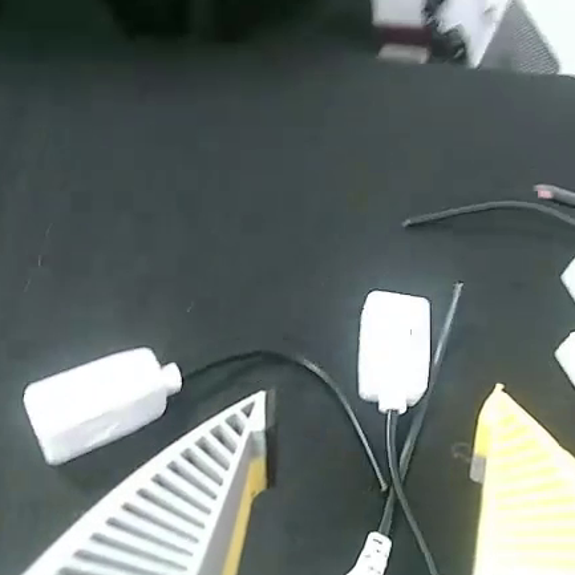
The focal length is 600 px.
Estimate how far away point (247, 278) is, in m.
0.31
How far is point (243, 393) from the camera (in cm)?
27.0
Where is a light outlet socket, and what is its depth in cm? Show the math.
Location: (395, 349)
Opposite edges: (359, 350), (430, 354)
Size in pixels = √((430 - 359)² + (354 - 350)²) = 71 px
Real size ≈ 3.3 cm
Distance from the camera = focal length × real size / size in pixels = 600 × 3.3 / 71 = 27.9 cm
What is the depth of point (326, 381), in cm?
27.9
